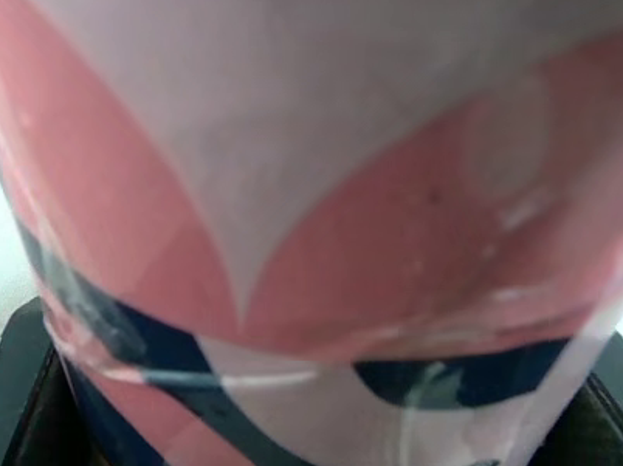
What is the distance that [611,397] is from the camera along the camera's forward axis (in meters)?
0.066

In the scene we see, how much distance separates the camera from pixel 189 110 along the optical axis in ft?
0.153

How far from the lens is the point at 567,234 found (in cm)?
5.5

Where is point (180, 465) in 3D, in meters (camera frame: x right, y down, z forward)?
(-0.013, 0.022, 0.057)

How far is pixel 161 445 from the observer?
0.188ft

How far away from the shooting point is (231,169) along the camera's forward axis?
0.049 meters

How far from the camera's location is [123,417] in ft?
0.190

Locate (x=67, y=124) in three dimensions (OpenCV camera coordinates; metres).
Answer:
(-0.021, -0.009, 0.050)

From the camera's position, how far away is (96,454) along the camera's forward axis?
6.7cm

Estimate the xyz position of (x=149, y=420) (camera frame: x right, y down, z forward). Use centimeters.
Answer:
(-1.5, 1.8, 5.6)

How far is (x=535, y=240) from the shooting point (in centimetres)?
5.5

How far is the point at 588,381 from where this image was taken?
0.224 feet
